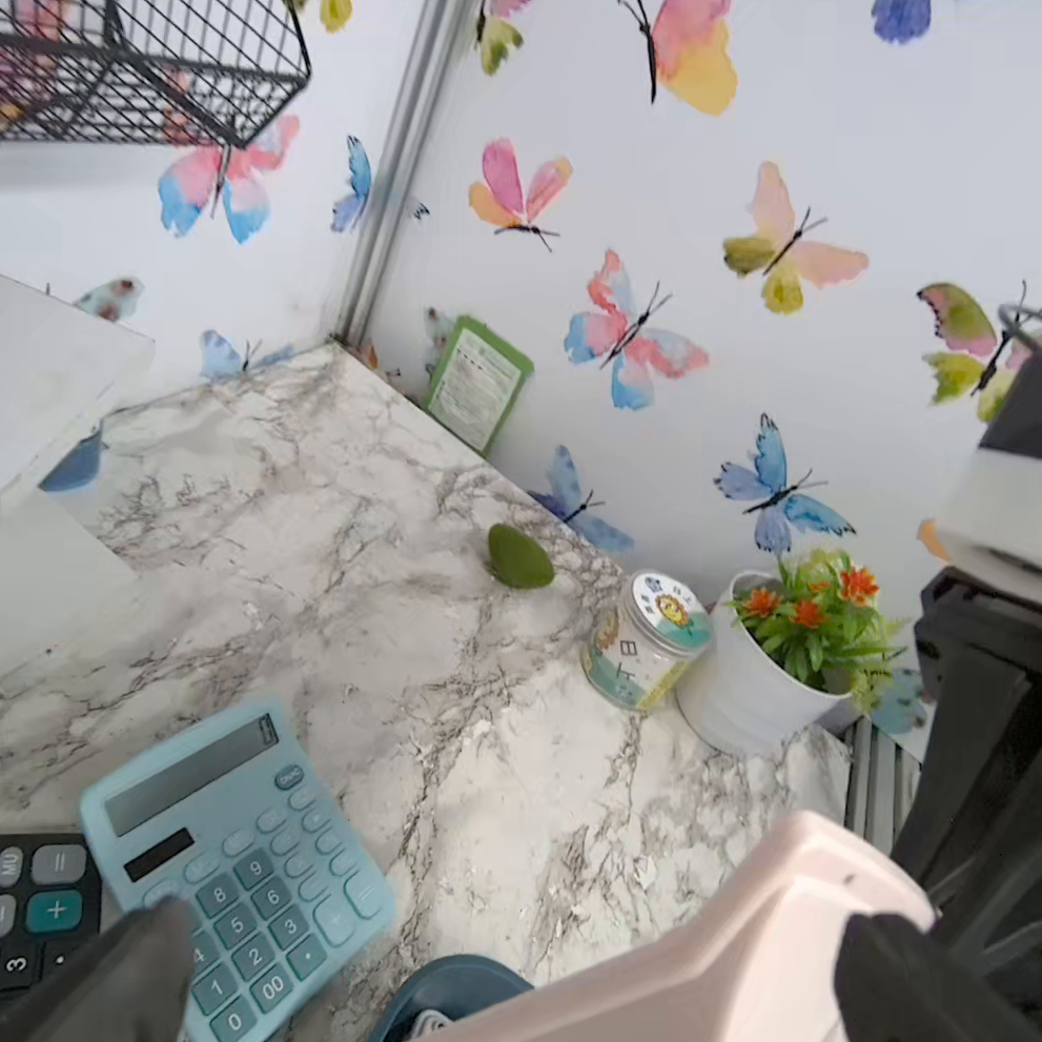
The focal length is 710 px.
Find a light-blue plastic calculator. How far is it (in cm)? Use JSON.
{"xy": [217, 822], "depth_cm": 37.8}
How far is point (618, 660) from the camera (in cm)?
59.7
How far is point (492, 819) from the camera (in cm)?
49.2
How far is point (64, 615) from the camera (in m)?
0.44
